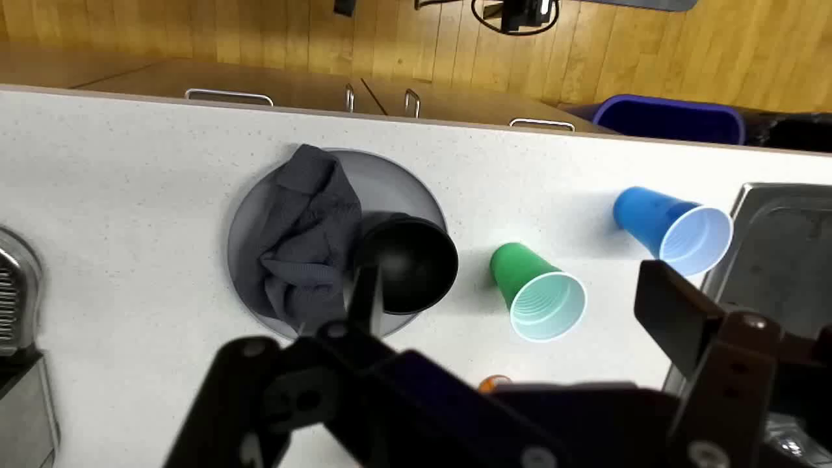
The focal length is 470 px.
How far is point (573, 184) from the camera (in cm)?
61.2
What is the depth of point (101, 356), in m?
0.579
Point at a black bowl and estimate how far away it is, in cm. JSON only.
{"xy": [405, 246], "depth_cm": 56.7}
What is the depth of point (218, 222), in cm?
54.2
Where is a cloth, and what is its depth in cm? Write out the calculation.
Position in the image: (296, 244)
Edge pixels: (287, 322), (313, 146)
Span in pixels = sqrt((313 - 287)^2 + (322 - 146)^2) = 178 px
Actual span: about 20.7 cm
Distance from the camera = focal length * actual span / span in pixels = 470 * 20.7 / 178 = 54.7 cm
